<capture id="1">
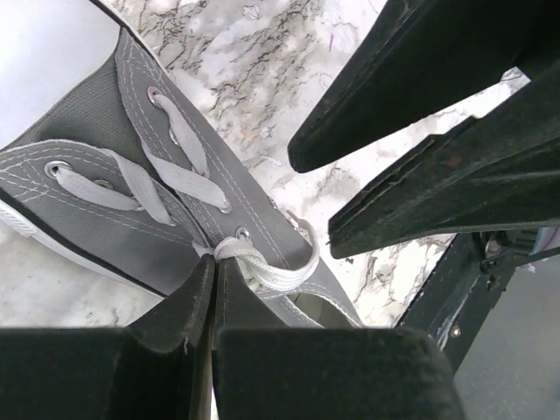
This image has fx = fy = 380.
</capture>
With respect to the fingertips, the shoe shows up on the left side of the frame.
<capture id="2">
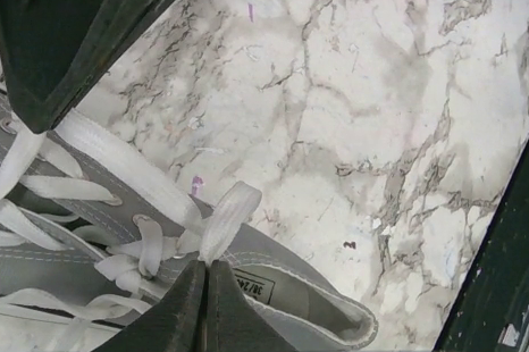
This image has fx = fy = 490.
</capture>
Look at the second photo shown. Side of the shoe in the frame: left.
